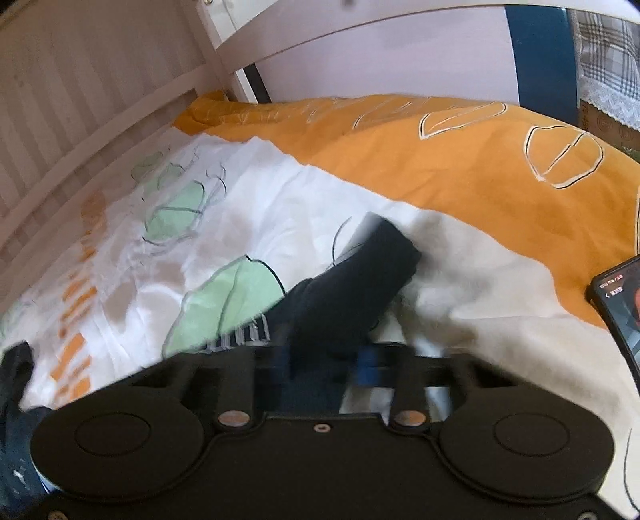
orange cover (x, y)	(460,160)
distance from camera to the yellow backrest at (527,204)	yellow backrest not visible
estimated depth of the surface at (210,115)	74.7 centimeters
